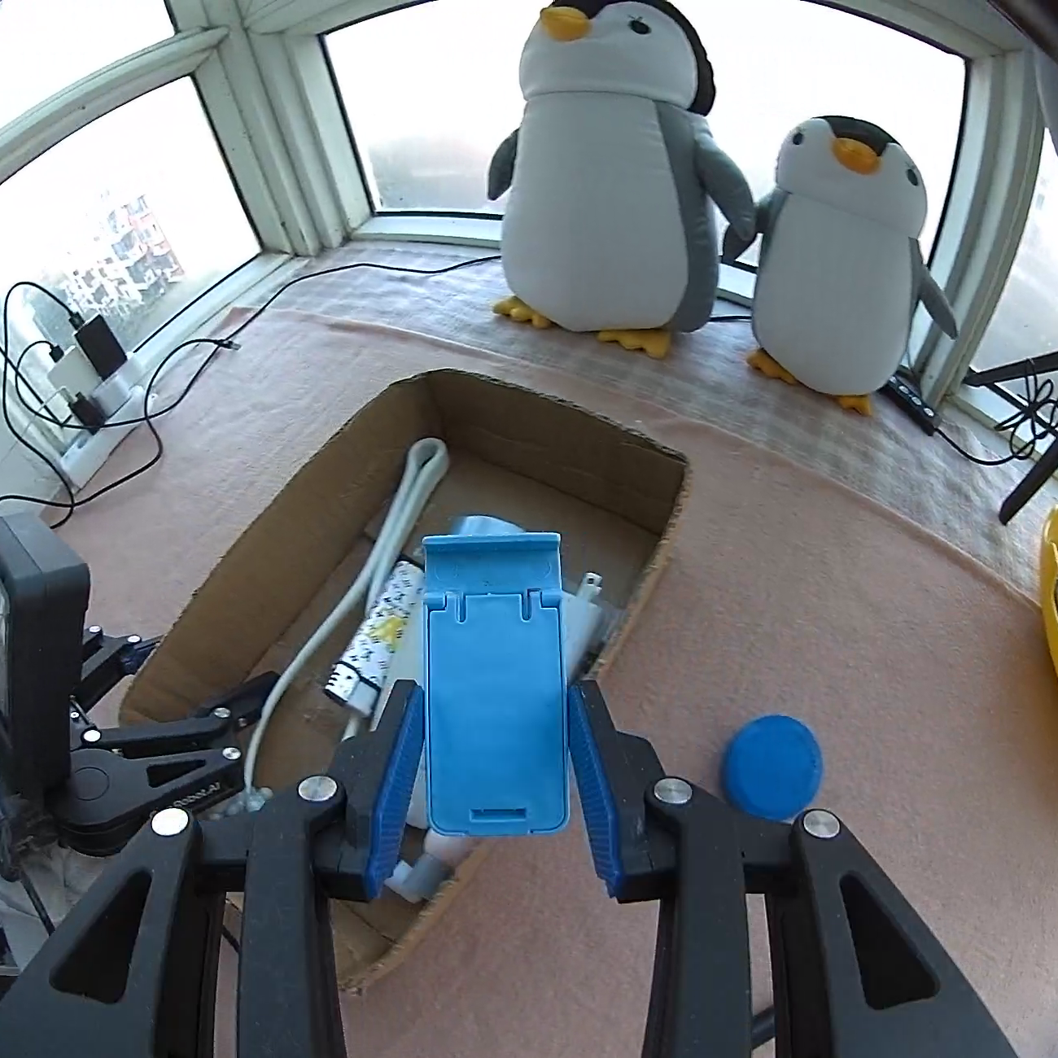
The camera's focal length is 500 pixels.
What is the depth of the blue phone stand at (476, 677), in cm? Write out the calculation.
Actual size ~ 3.6 cm
Edge pixels: (419, 677), (567, 678)
Size in pixels = sqrt((567 - 419)**2 + (678 - 677)**2) = 148 px
Distance = focal length * actual size / size in pixels = 500 * 3.6 / 148 = 12.2 cm
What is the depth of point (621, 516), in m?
0.27
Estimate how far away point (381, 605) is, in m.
0.24
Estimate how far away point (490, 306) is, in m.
0.41
